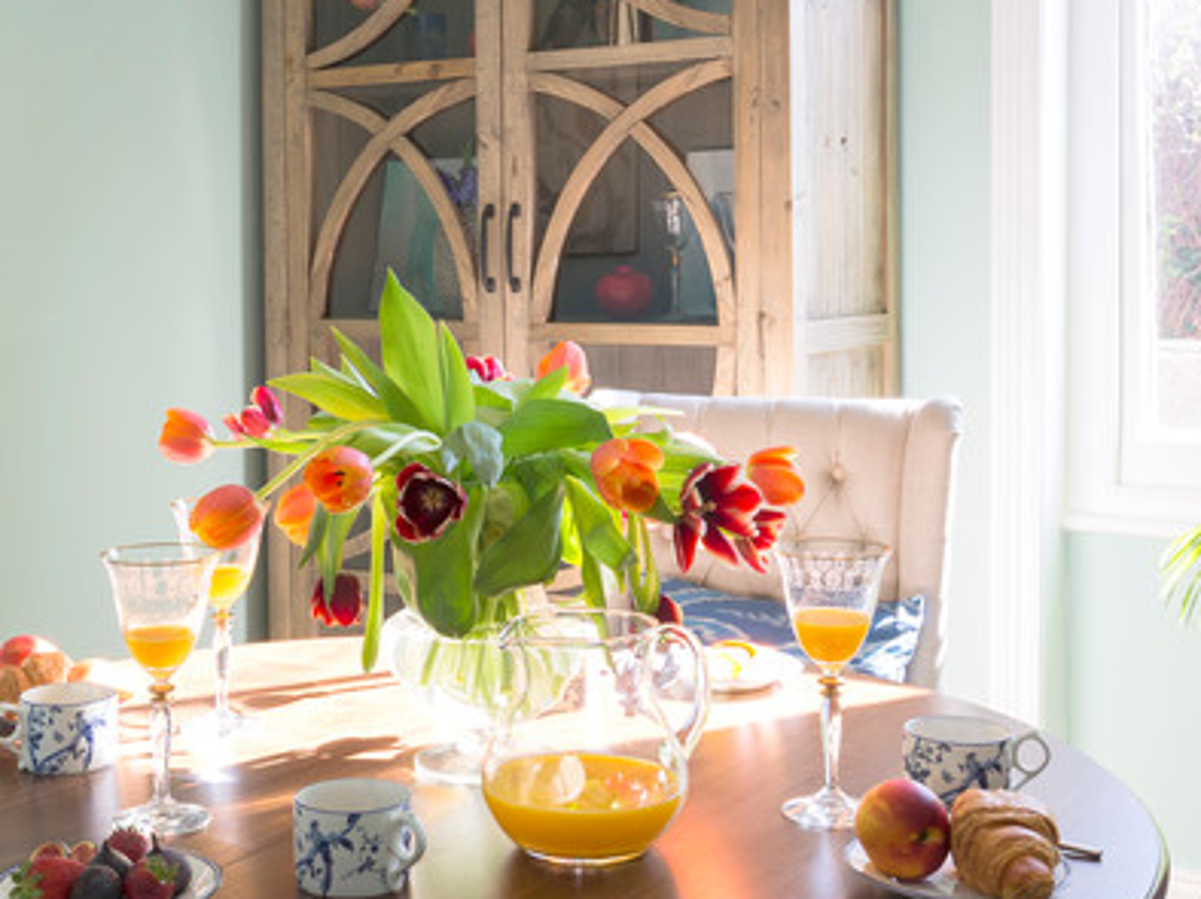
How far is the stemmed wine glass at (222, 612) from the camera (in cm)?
151.2
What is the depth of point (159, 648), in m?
1.423
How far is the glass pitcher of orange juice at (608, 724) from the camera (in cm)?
125.6
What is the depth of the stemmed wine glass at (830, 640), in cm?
141.6
